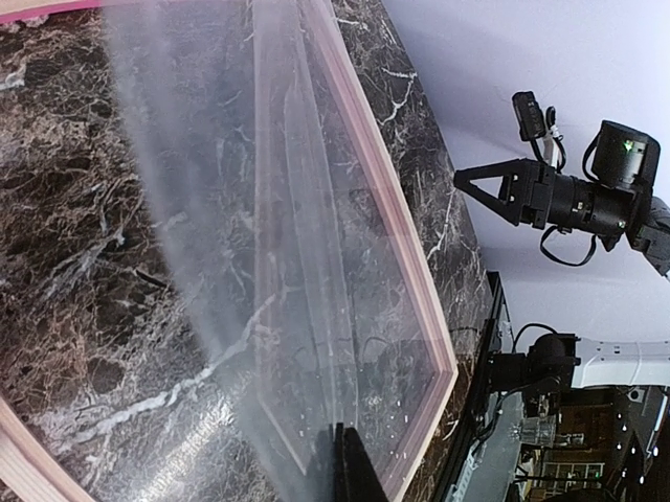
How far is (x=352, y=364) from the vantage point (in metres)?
0.262

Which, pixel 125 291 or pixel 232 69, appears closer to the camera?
pixel 125 291

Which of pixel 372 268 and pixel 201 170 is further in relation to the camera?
pixel 372 268

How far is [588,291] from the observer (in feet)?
1.875

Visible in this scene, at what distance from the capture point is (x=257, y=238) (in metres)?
0.207

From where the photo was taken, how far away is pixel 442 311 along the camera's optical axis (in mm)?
370

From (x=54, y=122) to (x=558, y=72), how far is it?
0.586 meters

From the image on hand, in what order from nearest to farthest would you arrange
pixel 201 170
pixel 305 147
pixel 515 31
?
pixel 201 170
pixel 305 147
pixel 515 31

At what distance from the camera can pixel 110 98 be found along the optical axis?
0.463ft

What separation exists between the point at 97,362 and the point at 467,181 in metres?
0.348

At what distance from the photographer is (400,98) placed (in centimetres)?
39.6

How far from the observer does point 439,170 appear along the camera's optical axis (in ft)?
1.499

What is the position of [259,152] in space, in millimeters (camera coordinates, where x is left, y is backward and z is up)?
(42, -215, 62)

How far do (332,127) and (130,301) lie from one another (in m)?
0.207

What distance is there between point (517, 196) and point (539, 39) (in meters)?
0.299

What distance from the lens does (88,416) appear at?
118mm

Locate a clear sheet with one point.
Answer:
(209,209)

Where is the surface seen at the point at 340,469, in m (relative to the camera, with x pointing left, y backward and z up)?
(-0.003, -0.070, -0.048)
